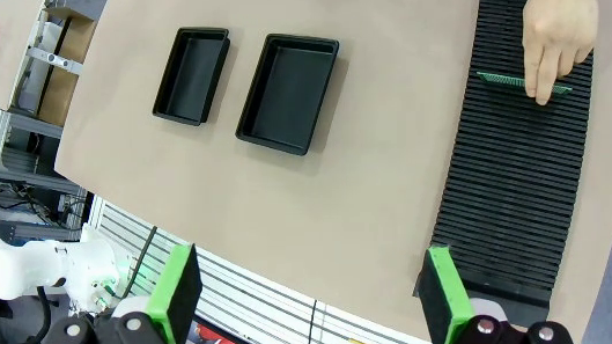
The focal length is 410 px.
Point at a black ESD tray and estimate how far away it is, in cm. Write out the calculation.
Pixel: (194, 65)
Endpoints: (177, 121), (206, 28)
Size in the image = √((206 − 177)² + (121 − 28)²) = 97 px
Physical size ≈ 19.2 cm
Depth = focal length × physical size ÷ size in the image = 410 × 19.2 ÷ 97 = 81.2 cm
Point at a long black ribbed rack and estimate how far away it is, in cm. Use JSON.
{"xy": [503, 221], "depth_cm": 48.3}
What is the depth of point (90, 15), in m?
2.609
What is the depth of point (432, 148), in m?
0.570
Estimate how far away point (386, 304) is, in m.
0.551
